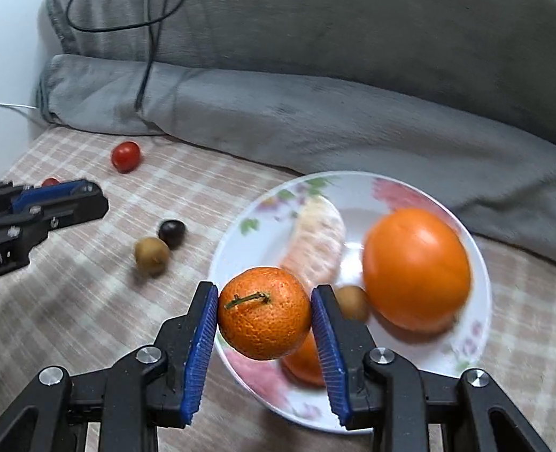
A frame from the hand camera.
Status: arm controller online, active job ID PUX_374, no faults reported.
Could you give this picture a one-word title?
Harvest
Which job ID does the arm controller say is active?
PUX_374
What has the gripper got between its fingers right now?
a small orange citrus fruit
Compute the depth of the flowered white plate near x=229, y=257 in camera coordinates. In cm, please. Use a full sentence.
In this image, the depth of the flowered white plate near x=229, y=257 is roughly 21.4 cm.
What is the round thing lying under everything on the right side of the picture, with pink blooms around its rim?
a white flowered plate
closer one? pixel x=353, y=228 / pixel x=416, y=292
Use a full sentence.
Comparing how far pixel x=353, y=228 and pixel x=416, y=292 are from the camera, the nearer is pixel x=416, y=292.
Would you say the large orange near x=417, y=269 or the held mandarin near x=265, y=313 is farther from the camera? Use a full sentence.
For the large orange near x=417, y=269 versus the held mandarin near x=265, y=313, the deeper object is the large orange.
